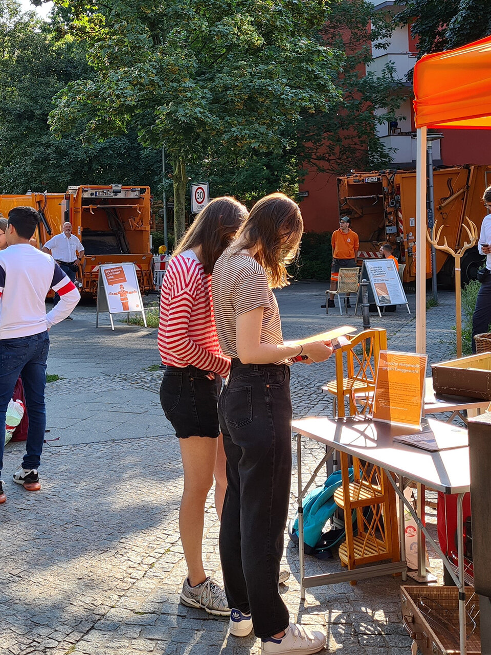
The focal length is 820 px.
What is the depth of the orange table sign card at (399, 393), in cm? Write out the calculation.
Edge pixels: (403, 352), (396, 423)
Real span ≈ 31.5 cm
Apparent span = √((403 − 396)² + (423 − 352)²) = 71 px
Distance = focal length × real span ÷ apparent span = 820 × 31.5 ÷ 71 = 363.8 cm
